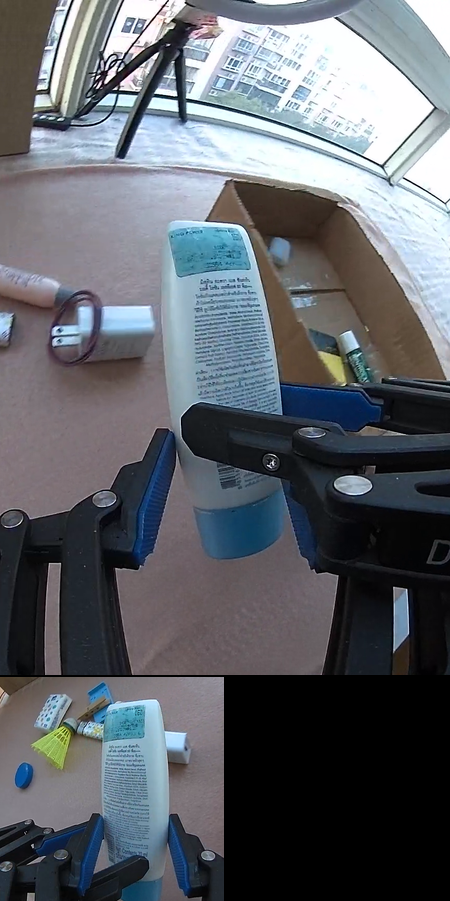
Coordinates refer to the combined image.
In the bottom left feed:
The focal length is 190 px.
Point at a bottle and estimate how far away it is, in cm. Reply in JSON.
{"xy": [136, 772], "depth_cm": 10.8}
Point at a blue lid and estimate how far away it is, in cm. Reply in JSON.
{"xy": [24, 775], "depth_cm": 31.0}
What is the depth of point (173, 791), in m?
0.198
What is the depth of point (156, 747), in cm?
10.6
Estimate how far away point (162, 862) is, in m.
0.109
